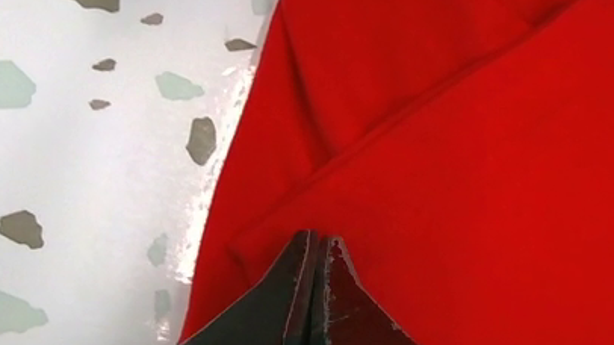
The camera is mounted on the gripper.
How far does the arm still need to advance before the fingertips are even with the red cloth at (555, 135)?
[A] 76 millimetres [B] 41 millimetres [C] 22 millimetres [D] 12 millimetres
B

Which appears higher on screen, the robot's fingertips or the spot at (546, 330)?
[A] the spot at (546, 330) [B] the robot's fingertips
B

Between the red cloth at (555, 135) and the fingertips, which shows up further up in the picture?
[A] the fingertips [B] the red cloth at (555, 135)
B

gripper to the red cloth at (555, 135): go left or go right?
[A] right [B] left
A

